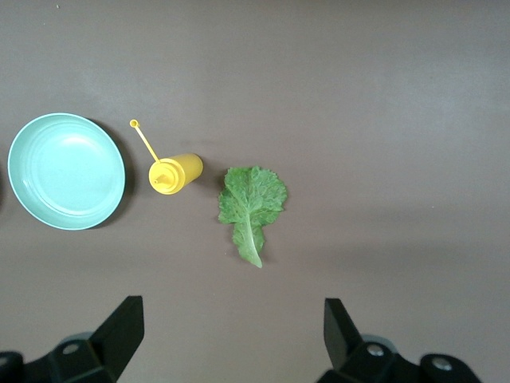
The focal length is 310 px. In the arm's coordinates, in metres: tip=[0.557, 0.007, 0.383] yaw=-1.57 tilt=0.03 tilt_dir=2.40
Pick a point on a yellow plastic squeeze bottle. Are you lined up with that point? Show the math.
Yellow plastic squeeze bottle: at (172, 173)
Where the gripper would land: (253, 198)
Error right in the picture: about -0.098 m
Error up in the picture: about 0.053 m
Picture right, in the arm's axes = (cos(yaw), sin(yaw)) = (cos(-1.57), sin(-1.57)) = (0.001, -1.000)
Picture up, in the arm's axes = (-sin(yaw), cos(yaw)) = (1.000, 0.001)
Move = error right * picture right + error up * picture up = -0.098 * (0.001, -1.000) + 0.053 * (1.000, 0.001) = (0.053, 0.098) m
Goal = tip + move = (0.557, 0.007) + (0.053, 0.098) = (0.610, 0.105) m
Distance to move = sqrt(0.053^2 + 0.098^2) = 0.111 m
Lined up (within 0.02 m)? 0.111 >= 0.02, so no
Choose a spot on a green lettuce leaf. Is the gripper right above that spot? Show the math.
Green lettuce leaf: at (253, 195)
Where the gripper would land: (253, 198)
Error right in the picture: about 0.001 m
Error up in the picture: about 0.005 m
Picture right, in the arm's axes = (cos(yaw), sin(yaw)) = (cos(-1.57), sin(-1.57)) = (0.001, -1.000)
Picture up, in the arm's axes = (-sin(yaw), cos(yaw)) = (1.000, 0.001)
Move = error right * picture right + error up * picture up = 0.001 * (0.001, -1.000) + 0.005 * (1.000, 0.001) = (0.005, -0.001) m
Goal = tip + move = (0.557, 0.007) + (0.005, -0.001) = (0.562, 0.006) m
Distance to move = sqrt(0.005^2 + (-0.001)^2) = 0.005 m
Lined up (within 0.02 m)? 0.005 < 0.02, so yes
